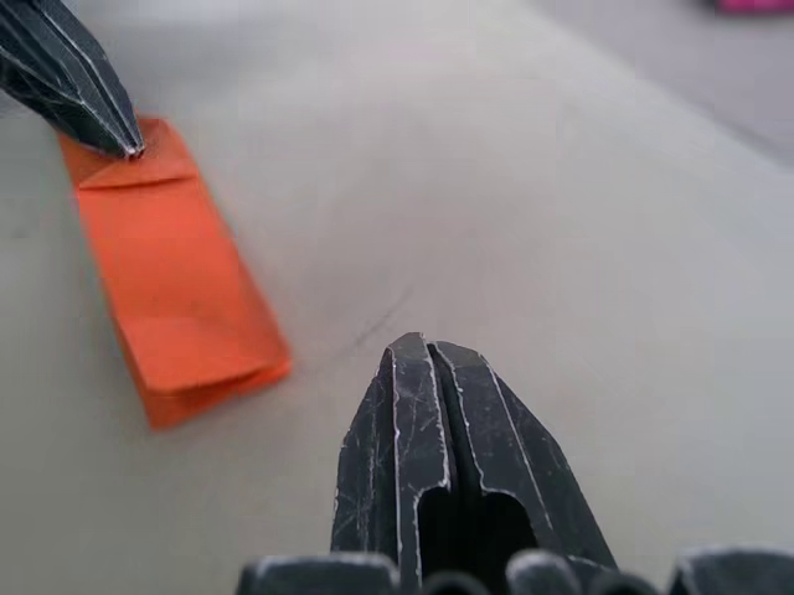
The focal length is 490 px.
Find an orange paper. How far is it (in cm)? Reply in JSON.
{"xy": [202, 341], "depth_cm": 12.4}
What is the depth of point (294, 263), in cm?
14.9
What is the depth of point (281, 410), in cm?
12.0
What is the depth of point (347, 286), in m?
0.146
